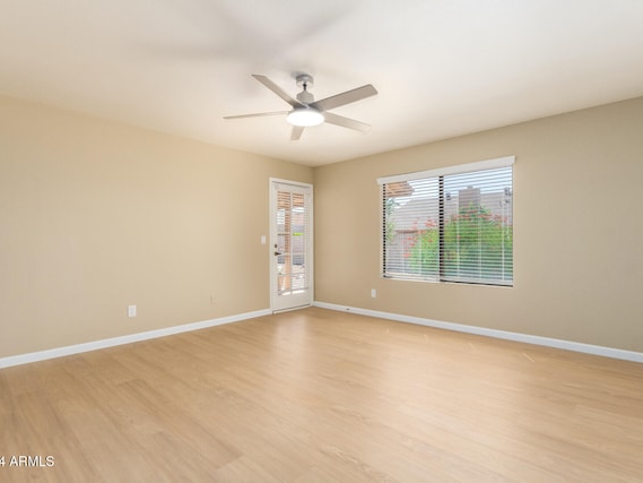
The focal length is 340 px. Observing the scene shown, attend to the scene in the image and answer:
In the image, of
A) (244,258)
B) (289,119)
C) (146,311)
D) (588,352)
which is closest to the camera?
(289,119)

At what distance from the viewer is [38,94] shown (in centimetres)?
310

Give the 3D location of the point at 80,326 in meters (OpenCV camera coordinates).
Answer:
(-2.45, 0.86, 3.54)

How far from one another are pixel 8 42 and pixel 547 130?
4599 mm

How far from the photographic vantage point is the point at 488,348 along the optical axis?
342 centimetres

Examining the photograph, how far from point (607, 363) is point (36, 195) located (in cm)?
553

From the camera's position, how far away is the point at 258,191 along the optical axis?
16.7 ft

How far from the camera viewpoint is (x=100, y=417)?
2213mm

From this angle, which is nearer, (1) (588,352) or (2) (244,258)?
(1) (588,352)

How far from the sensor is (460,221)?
163 inches

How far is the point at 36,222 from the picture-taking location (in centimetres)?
330

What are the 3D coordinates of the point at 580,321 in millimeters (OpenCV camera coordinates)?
(2613, 808, 3272)

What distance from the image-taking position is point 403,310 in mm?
4684

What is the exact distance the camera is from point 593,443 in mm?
1789

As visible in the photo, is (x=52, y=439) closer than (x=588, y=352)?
Yes

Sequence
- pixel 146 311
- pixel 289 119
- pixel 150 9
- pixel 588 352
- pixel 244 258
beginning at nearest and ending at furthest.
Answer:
pixel 150 9 → pixel 289 119 → pixel 588 352 → pixel 146 311 → pixel 244 258

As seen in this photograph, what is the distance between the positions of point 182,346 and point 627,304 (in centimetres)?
444

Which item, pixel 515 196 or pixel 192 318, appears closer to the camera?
pixel 515 196

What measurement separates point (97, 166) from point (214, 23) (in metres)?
2.40

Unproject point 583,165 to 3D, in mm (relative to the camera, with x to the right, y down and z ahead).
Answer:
(2621, -757, 3238)

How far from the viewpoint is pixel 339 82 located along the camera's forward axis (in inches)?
109

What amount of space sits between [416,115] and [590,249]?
7.18ft

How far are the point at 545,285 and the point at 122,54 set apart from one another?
4.32 metres
